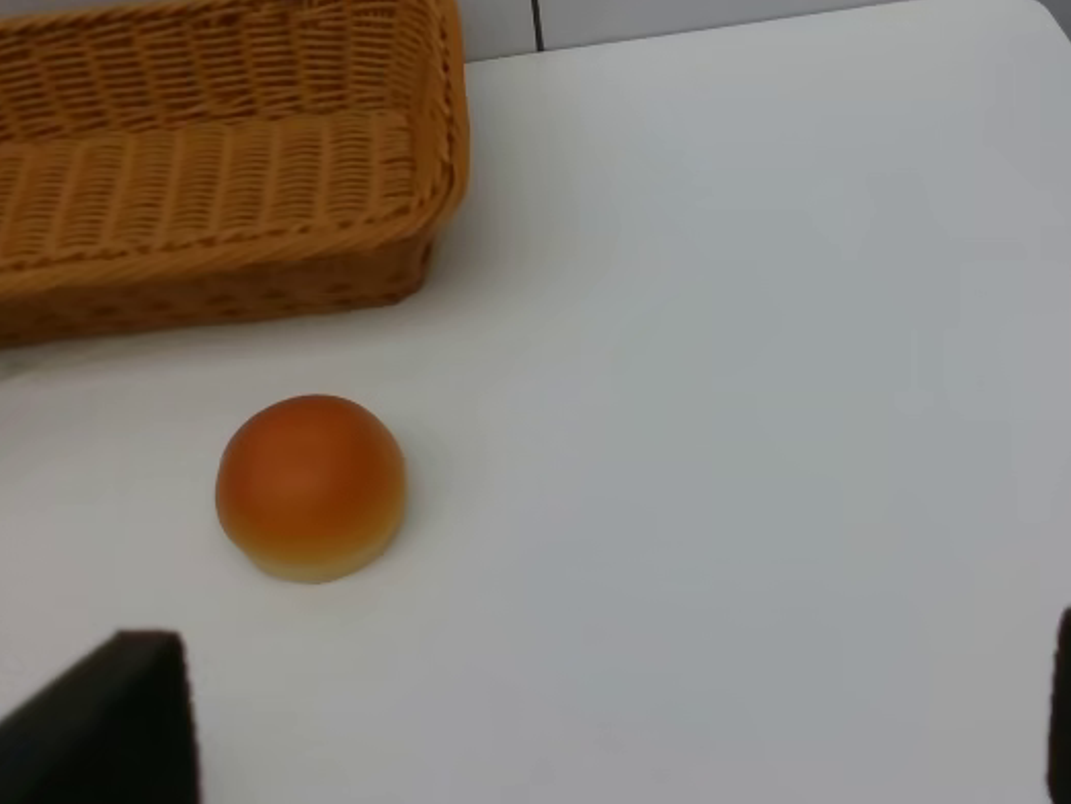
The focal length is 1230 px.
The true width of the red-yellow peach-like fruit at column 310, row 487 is 0.07 m.
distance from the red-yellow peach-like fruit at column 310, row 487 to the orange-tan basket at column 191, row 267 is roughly 0.11 m
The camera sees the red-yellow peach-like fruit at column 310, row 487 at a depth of 0.42 m.
